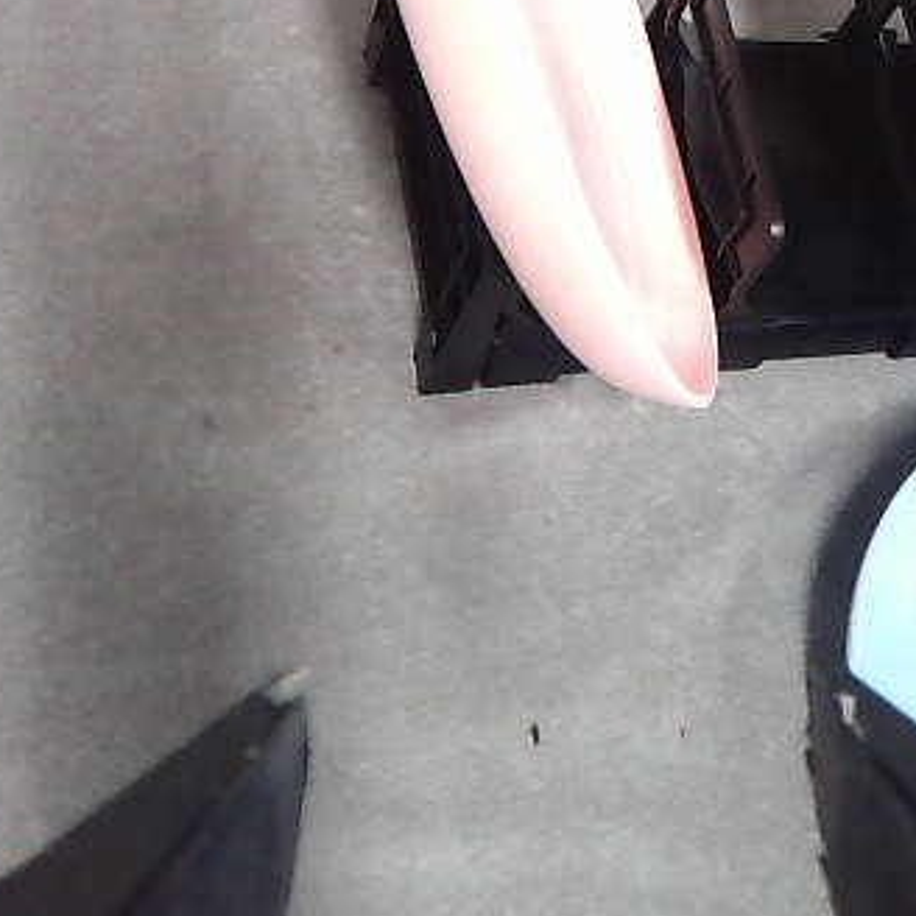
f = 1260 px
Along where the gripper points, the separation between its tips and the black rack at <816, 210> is 314 millimeters.
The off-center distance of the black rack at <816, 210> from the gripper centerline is 85 millimeters to the right.
